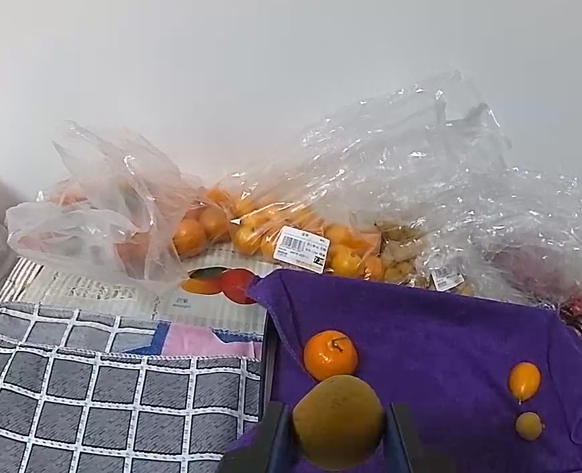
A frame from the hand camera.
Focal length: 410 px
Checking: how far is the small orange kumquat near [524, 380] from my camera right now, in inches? 12.4
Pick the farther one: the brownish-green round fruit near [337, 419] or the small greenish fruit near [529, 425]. small greenish fruit
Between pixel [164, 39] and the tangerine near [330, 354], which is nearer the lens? tangerine near [330, 354]
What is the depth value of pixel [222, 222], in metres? 0.452
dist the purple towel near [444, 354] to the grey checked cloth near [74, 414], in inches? 13.1
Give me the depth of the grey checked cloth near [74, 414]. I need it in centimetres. 26.3
